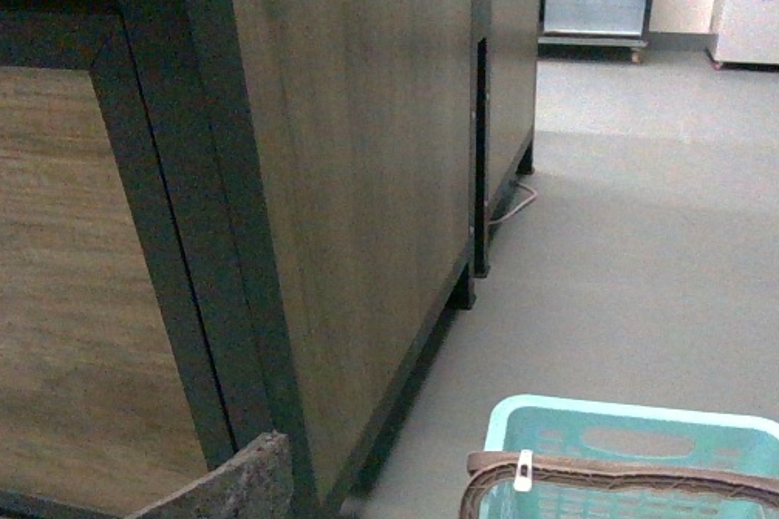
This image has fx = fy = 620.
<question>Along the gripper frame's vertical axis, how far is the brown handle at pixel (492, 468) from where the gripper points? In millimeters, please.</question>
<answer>Shift 215 millimeters down.</answer>
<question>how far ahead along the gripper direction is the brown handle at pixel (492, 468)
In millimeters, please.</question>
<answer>About 221 millimeters, forward only.</answer>
